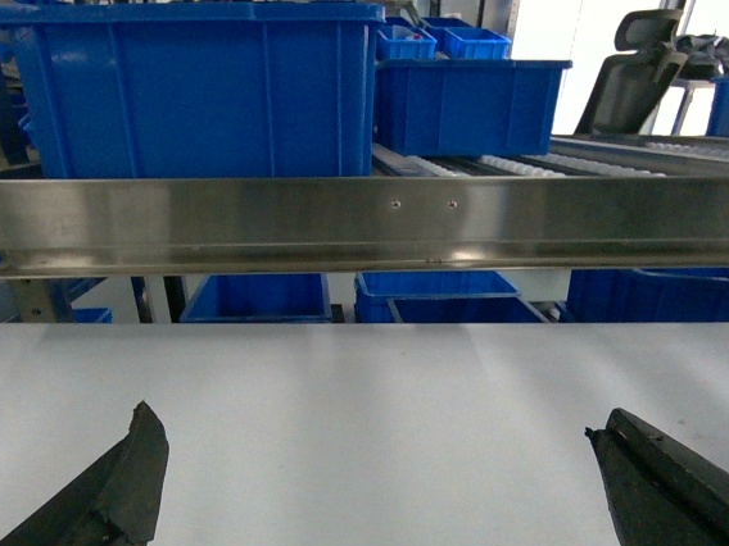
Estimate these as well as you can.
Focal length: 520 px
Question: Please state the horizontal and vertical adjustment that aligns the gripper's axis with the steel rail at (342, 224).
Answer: Move 0.8cm left and 11.6cm down.

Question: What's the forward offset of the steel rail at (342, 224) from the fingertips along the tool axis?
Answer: 42.8cm ahead.

